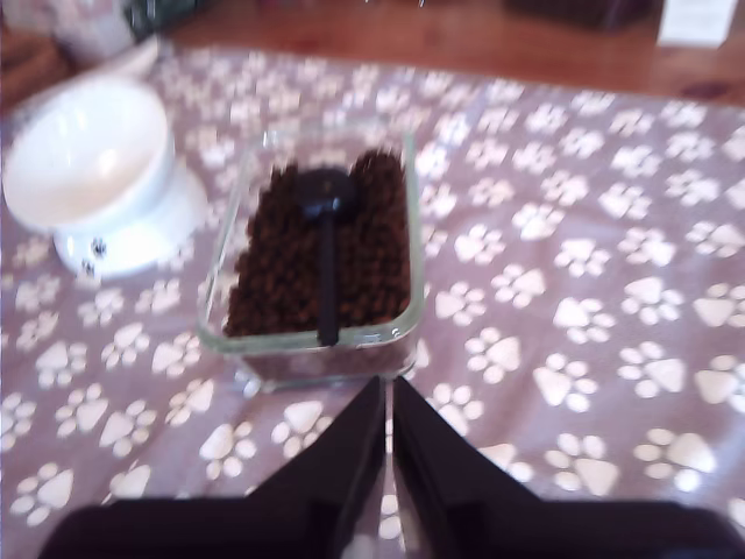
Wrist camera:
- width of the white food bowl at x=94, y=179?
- 115 mm
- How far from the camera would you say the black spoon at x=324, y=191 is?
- 326 mm
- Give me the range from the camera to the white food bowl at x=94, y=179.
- 390 mm
